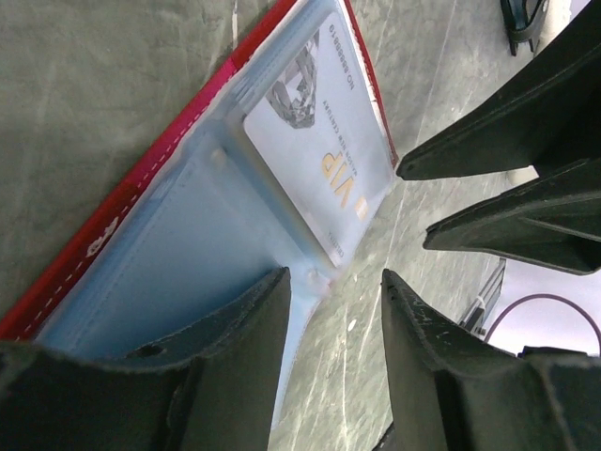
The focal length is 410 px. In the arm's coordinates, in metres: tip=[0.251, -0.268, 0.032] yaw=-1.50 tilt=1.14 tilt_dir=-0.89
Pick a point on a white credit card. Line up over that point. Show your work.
White credit card: at (312, 127)
Spot straight below the gripper: (287, 263)
Offset right in the image ≈ 0.000 m
Offset up in the image ≈ 0.053 m
Image right, in the arm's axes = (cos(yaw), sin(yaw)) = (cos(-1.50), sin(-1.50)) = (0.071, -0.997)
Image up, in the arm's axes = (-sin(yaw), cos(yaw)) = (0.997, 0.071)
Move = offset right * image right + offset up * image up = 0.000 * (0.071, -0.997) + 0.053 * (0.997, 0.071) = (0.053, 0.004) m
Goal = tip + move = (0.251, -0.268) + (0.053, 0.004) = (0.304, -0.264) m
Length of the move = sqrt(0.053^2 + 0.004^2) = 0.053 m
Lined up before the move (within 0.02 m)? 0.053 >= 0.02, so no
